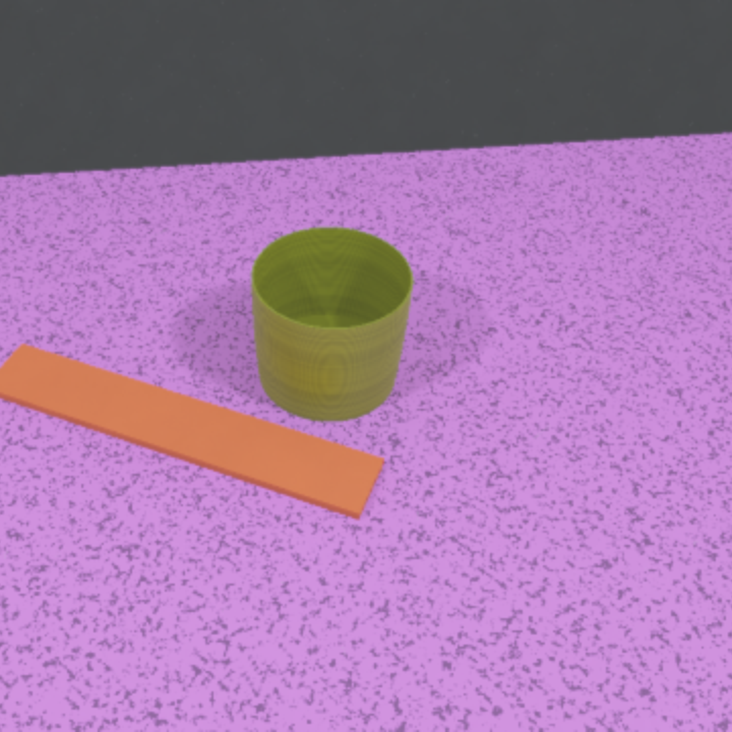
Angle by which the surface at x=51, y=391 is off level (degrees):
0
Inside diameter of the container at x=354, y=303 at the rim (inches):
2.6
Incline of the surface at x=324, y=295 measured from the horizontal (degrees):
87
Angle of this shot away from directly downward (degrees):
46
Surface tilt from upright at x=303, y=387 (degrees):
3
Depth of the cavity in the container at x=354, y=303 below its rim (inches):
2.0
